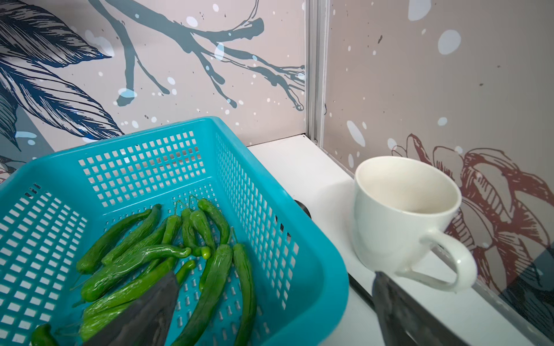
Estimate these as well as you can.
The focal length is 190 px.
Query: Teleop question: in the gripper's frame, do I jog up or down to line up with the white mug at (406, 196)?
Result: Down
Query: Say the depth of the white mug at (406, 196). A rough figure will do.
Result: About 0.21 meters
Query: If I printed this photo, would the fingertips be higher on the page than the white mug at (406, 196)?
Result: No
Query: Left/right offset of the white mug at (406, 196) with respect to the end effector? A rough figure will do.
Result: Right 0.14 meters
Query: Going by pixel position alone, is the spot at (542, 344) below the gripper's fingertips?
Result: Yes
